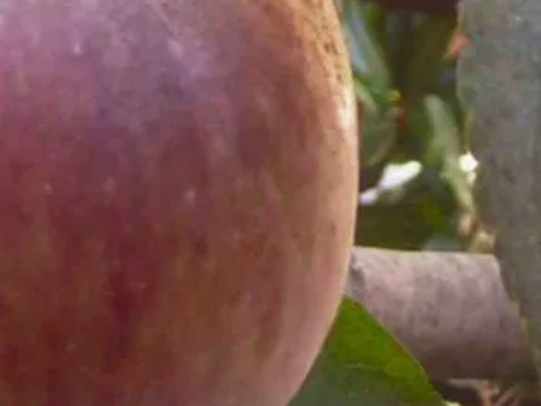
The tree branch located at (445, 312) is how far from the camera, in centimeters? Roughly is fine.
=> About 38 centimeters
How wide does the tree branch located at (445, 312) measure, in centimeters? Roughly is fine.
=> About 2 centimeters
